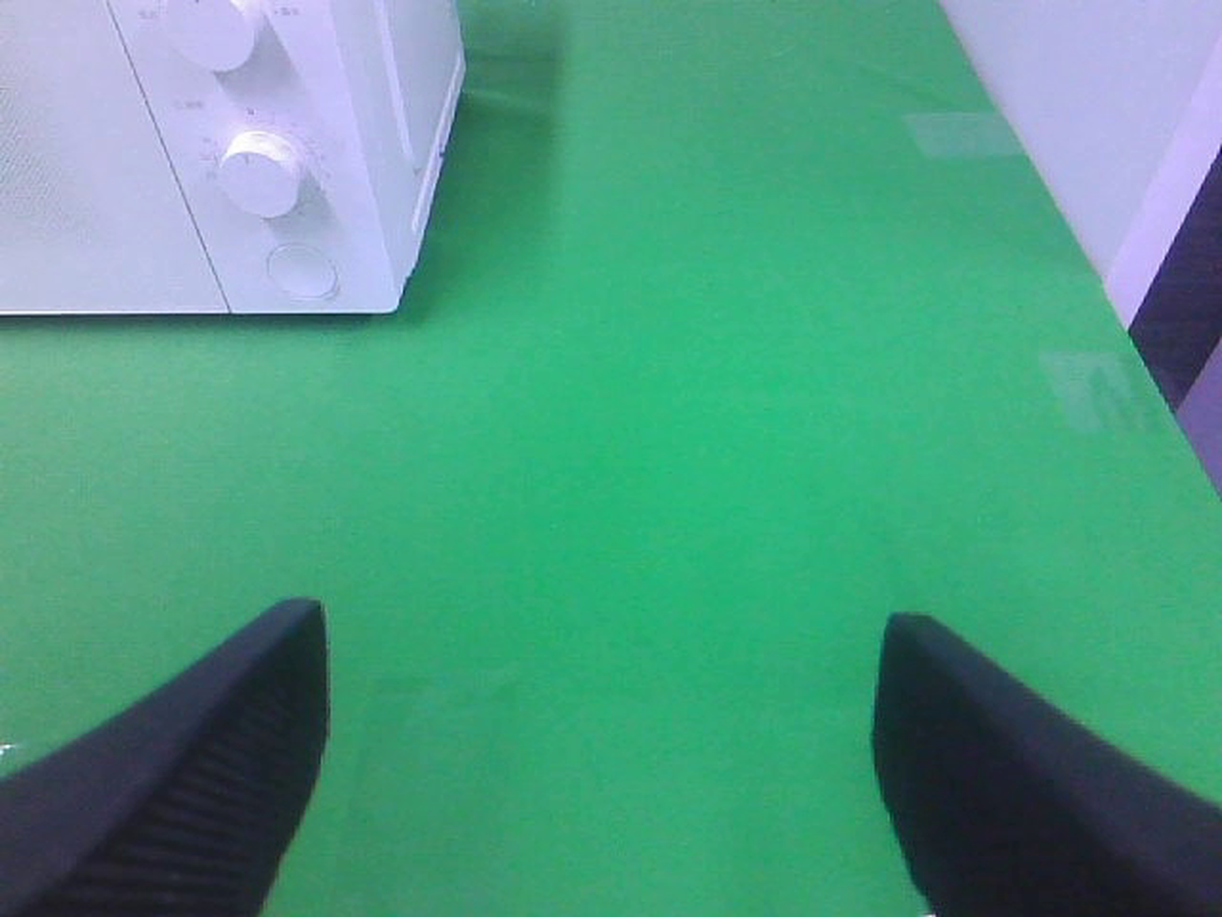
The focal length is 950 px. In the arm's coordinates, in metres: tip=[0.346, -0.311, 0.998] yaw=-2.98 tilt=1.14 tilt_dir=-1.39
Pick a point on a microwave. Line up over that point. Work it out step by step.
Microwave: at (231, 151)
Spot straight below the gripper: below the picture
Error right in the picture ≈ -0.170 m
Error up in the picture ≈ 0.332 m
Picture right, in the arm's axes = (cos(yaw), sin(yaw)) = (cos(-2.98), sin(-2.98)) = (-0.987, -0.161)
Picture up, in the arm's axes = (-sin(yaw), cos(yaw)) = (0.161, -0.987)
Move = error right * picture right + error up * picture up = -0.170 * (-0.987, -0.161) + 0.332 * (0.161, -0.987) = (0.221, -0.300) m
New position = tip + move = (0.346, -0.311) + (0.221, -0.300) = (0.567, -0.611) m
Distance to move = sqrt(0.221^2 + (-0.300)^2) = 0.373 m
Already lined up (within 0.02 m)? 0.373 >= 0.02, so no
